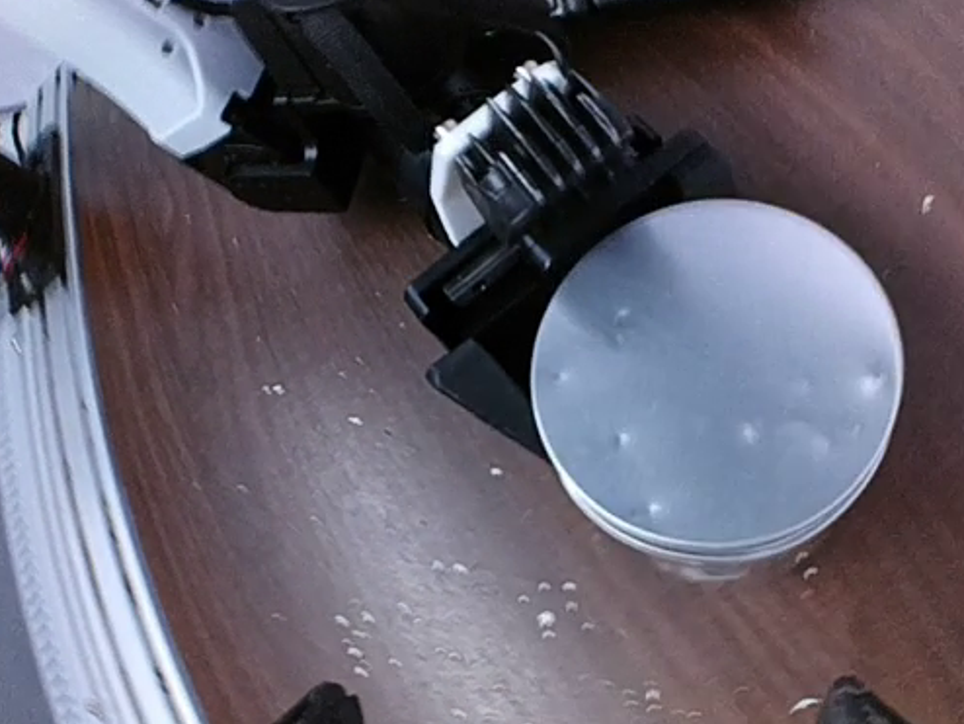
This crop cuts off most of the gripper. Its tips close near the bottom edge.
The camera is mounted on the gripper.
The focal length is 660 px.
Query: I need the approach-axis distance from the fingertips to the silver lid seen at (717, 354).
(A) 32.7 centimetres
(B) 19.3 centimetres
(C) 11.4 centimetres
(D) 6.7 centimetres
Result: (D) 6.7 centimetres
Query: For the tool to point directly at the silver lid seen at (717, 354), does it move up or down in the camera picture?
(A) down
(B) up
Result: (B) up
Query: side-to-side offset of the silver lid seen at (717, 354) from fingertips
(A) 2.8 centimetres to the right
(B) 2.8 centimetres to the left
Result: (A) 2.8 centimetres to the right
